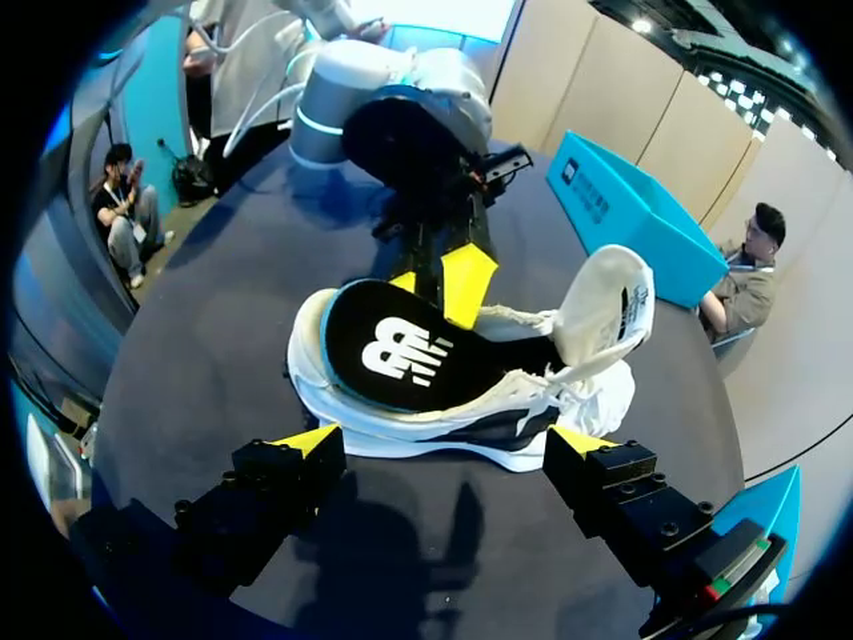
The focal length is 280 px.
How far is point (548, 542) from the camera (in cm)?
17.5
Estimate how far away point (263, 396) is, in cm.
19.6
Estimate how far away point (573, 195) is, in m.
0.467
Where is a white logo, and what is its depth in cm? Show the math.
Position in the image: (401, 347)
Edges: (377, 340), (436, 368)
Size in pixels = √((436 - 377)² + (368 - 340)²) = 65 px
True size ≈ 3.2 cm
Depth = focal length × true size / size in pixels = 280 × 3.2 / 65 = 13.8 cm
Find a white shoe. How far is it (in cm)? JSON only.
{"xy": [584, 396], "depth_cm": 17.5}
